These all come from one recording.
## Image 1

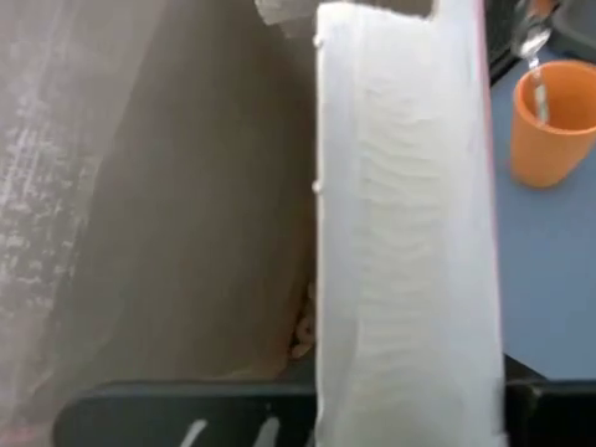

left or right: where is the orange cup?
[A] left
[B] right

[B] right

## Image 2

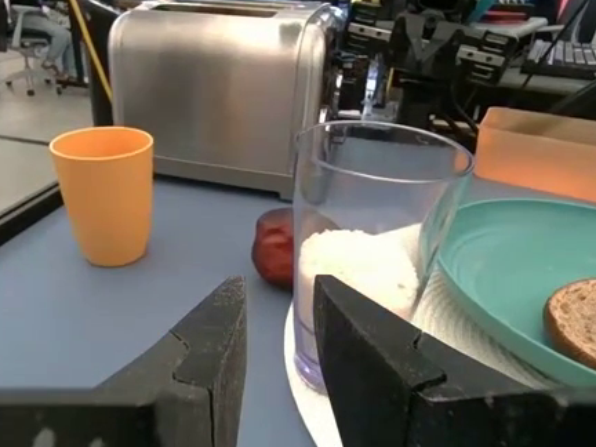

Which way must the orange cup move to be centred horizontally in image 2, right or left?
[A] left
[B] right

[B] right

